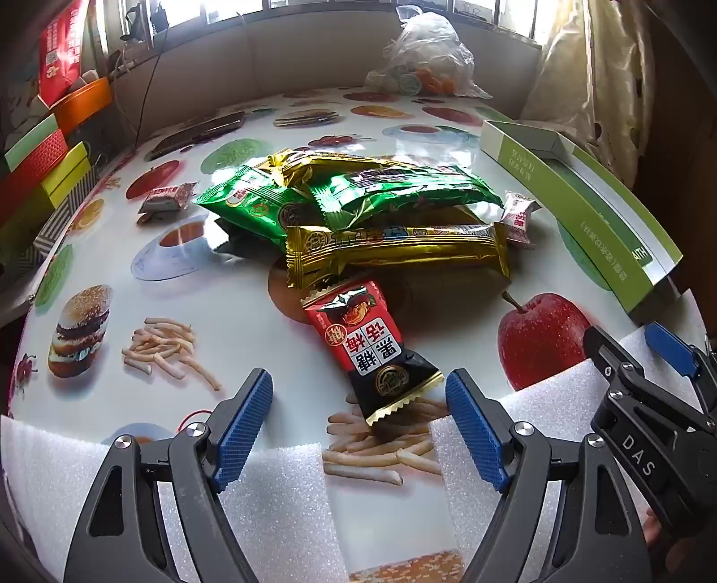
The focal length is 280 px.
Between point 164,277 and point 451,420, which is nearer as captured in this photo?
point 451,420

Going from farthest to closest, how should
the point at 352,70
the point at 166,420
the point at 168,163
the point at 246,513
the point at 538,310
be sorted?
the point at 352,70
the point at 168,163
the point at 538,310
the point at 166,420
the point at 246,513

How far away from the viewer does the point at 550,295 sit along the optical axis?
145mm

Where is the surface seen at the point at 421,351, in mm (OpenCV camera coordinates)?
(31, 24, 128)

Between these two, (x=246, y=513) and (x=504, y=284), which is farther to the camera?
(x=504, y=284)

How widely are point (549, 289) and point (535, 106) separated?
717 mm

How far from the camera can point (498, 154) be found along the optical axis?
23.6 cm

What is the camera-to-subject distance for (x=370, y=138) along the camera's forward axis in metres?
0.266

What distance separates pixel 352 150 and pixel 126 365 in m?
0.266

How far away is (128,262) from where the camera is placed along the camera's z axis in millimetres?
168

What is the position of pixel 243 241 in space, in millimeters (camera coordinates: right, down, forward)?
(-76, -41, 172)

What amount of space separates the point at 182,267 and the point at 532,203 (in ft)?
0.848

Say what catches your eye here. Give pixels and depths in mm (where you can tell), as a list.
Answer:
- empty green box (596, 215)
- clear plastic bag (426, 58)
- small dark-and-white packet (166, 200): 191 mm

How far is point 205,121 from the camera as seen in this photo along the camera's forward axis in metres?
0.374

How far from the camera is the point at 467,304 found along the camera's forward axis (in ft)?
0.470

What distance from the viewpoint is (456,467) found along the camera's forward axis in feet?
0.311

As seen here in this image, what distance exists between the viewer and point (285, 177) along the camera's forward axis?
0.157 metres
